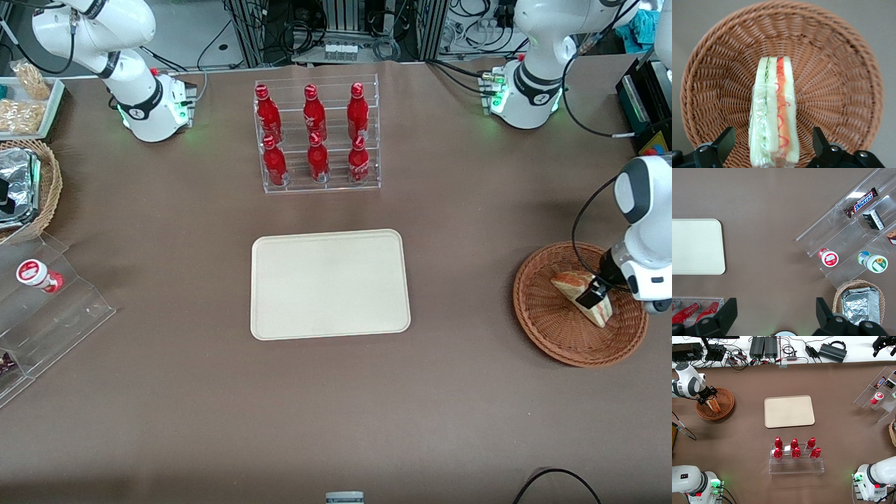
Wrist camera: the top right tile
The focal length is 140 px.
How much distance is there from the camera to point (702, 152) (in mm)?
100

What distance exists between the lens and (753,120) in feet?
0.48

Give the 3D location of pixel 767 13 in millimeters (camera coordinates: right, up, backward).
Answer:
(-24, 98, -182)

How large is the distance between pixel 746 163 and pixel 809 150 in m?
0.11

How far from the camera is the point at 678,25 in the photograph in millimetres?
228

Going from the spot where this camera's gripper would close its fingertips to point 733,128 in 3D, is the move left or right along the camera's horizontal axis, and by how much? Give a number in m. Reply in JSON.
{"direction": "left", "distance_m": 0.044}

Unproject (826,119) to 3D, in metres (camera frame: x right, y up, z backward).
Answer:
(0.076, -0.062, -0.246)

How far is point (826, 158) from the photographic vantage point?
93 mm

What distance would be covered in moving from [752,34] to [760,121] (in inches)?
5.30

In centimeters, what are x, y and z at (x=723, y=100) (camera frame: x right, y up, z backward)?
(-10.7, -2.6, -23.4)

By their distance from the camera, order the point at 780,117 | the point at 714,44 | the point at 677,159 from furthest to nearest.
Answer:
the point at 714,44 > the point at 780,117 > the point at 677,159

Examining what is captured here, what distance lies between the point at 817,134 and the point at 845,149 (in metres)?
0.13

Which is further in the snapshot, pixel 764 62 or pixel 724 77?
pixel 724 77

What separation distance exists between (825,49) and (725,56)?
0.16 meters

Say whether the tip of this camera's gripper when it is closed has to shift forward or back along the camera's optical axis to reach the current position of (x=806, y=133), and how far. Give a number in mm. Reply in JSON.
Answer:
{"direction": "forward", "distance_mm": 85}

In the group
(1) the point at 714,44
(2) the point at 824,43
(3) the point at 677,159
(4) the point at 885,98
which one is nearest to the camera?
(3) the point at 677,159

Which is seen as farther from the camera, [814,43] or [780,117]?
[814,43]

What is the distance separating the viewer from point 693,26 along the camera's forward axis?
22.8 cm

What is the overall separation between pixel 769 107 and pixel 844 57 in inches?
5.65

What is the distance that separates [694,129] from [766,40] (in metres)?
0.17

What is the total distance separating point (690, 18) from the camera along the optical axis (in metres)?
0.23

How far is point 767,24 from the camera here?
199 millimetres

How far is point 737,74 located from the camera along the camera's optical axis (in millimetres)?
229

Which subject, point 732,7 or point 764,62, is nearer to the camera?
point 764,62

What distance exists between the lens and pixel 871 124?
0.20 metres

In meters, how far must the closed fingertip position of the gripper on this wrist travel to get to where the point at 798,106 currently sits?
0.09

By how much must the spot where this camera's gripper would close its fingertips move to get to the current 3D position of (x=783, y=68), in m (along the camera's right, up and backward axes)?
(0.010, 0.078, -0.033)
